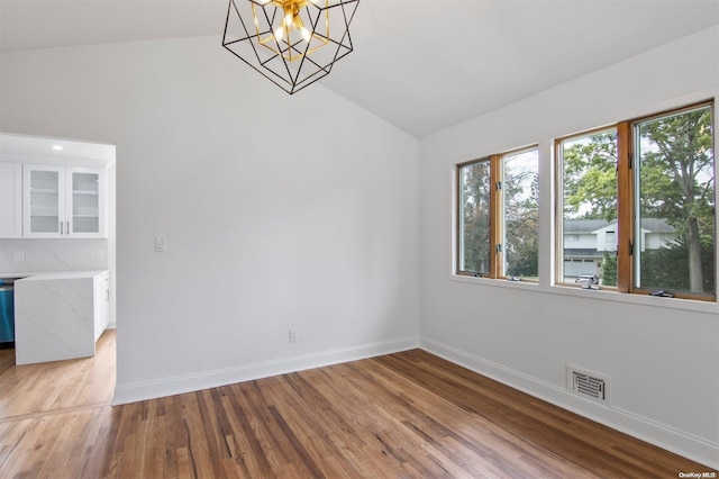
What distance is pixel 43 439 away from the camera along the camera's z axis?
95.7 inches

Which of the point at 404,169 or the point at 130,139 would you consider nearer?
the point at 130,139

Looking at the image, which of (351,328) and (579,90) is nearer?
(579,90)

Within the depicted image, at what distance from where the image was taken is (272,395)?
3.10 meters

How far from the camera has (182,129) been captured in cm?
320

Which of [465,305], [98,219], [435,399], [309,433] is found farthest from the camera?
[98,219]

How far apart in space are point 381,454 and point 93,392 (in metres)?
2.60

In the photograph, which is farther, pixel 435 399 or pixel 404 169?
pixel 404 169

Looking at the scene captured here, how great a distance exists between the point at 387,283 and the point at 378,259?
32cm

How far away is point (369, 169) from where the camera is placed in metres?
4.15

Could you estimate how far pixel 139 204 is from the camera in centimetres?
306

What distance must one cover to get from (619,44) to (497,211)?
163 centimetres

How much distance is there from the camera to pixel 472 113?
362 centimetres

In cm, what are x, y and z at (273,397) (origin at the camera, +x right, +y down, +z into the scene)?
(-73, 133, 306)

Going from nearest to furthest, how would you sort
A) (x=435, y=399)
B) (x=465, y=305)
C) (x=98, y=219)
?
1. (x=435, y=399)
2. (x=465, y=305)
3. (x=98, y=219)

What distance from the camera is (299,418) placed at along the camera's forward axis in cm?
270

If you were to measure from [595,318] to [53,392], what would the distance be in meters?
4.48

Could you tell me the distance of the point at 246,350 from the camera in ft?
11.3

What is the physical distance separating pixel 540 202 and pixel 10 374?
522 centimetres

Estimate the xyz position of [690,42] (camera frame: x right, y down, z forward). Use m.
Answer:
(2.00, -1.19, 2.19)

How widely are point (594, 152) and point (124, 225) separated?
3.81 meters

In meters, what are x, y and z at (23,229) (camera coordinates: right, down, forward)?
(-4.20, -0.12, 4.53)

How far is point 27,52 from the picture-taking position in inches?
108
